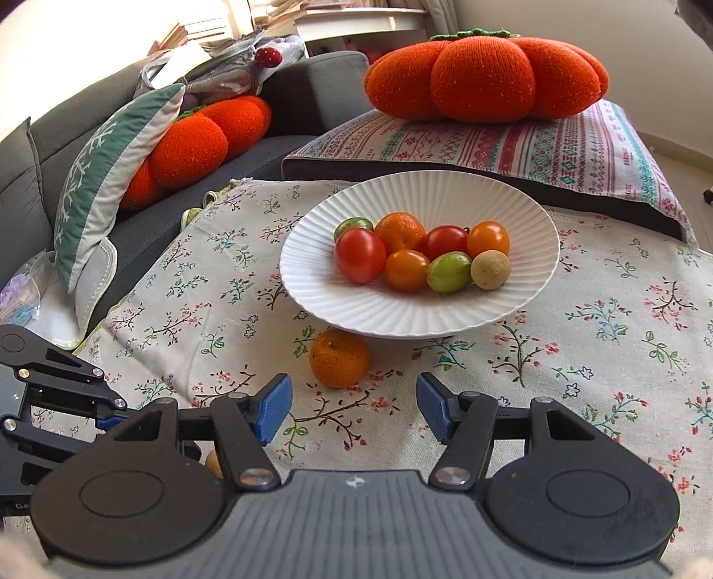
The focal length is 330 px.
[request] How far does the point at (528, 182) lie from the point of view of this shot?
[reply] The camera is separated from the point at (528, 182) by 291 mm.
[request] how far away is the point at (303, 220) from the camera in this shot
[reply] The depth of the point at (303, 220) is 290 mm.
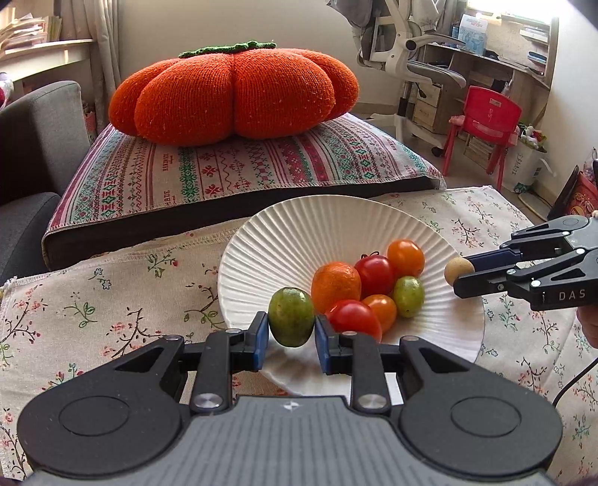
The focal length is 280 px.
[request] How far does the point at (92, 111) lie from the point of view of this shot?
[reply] The camera is separated from the point at (92, 111) by 1243 mm.
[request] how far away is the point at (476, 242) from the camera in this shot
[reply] The depth of the point at (476, 242) is 319 mm.
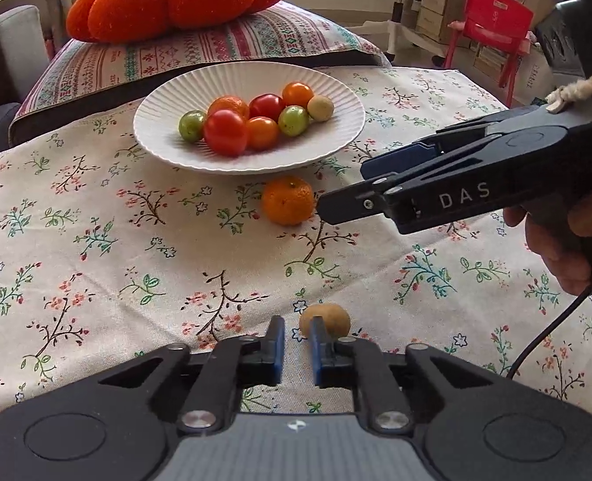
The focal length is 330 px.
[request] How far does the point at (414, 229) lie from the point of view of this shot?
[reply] The camera is separated from the point at (414, 229) by 141 mm.
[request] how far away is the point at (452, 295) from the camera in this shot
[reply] The depth of the point at (452, 295) is 206 mm.
